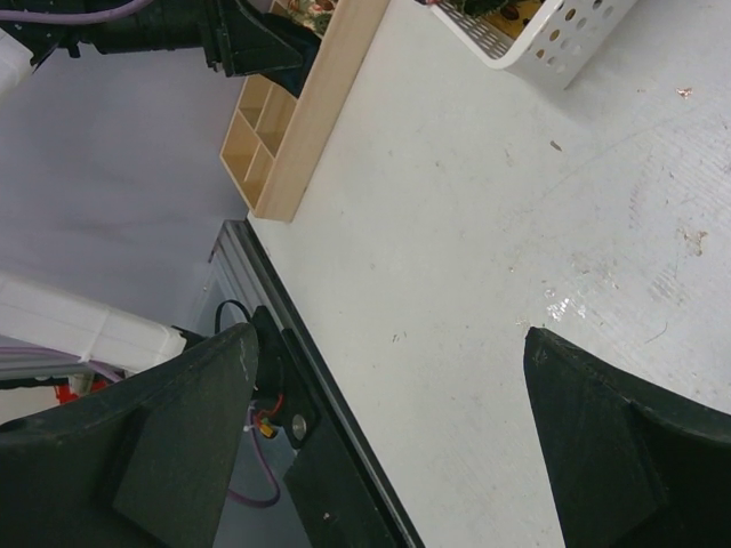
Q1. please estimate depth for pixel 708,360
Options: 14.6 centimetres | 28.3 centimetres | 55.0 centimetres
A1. 28.3 centimetres

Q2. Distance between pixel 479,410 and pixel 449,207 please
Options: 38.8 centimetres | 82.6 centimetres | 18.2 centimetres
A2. 18.2 centimetres

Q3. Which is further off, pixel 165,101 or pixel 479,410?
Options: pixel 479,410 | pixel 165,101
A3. pixel 165,101

